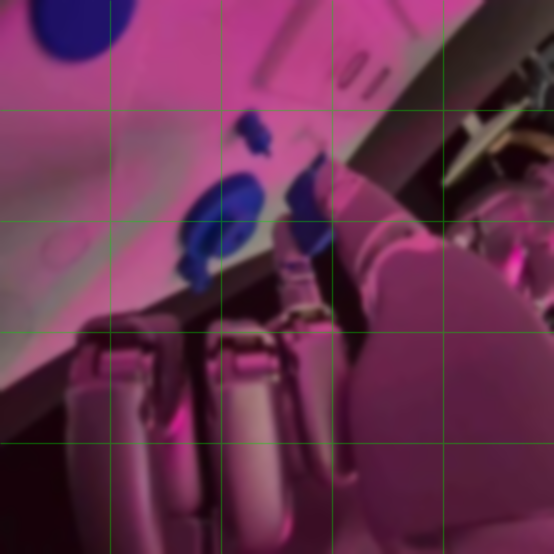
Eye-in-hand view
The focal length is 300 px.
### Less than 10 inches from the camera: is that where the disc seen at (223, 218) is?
yep

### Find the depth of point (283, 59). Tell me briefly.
Its depth is about 4.9 inches.

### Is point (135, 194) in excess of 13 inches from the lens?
nope

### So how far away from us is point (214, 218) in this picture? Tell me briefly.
Close to 7.3 inches.

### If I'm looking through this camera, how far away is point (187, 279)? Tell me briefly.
Roughly 8.9 inches.

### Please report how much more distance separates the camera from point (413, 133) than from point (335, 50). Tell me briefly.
It's 9.0 inches farther away.

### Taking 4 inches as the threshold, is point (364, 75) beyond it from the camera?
yep

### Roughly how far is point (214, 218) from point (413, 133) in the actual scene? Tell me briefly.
Looks like 12.3 inches.

